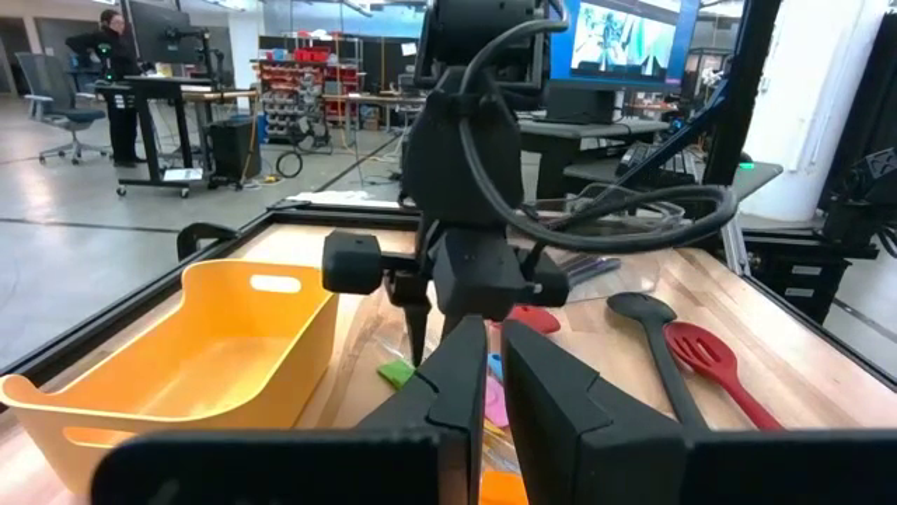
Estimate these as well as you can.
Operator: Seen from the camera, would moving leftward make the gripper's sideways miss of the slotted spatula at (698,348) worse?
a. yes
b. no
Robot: a
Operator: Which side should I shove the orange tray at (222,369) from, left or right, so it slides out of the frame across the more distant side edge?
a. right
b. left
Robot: b
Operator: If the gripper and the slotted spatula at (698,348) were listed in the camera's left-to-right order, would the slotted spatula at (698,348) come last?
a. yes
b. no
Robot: a
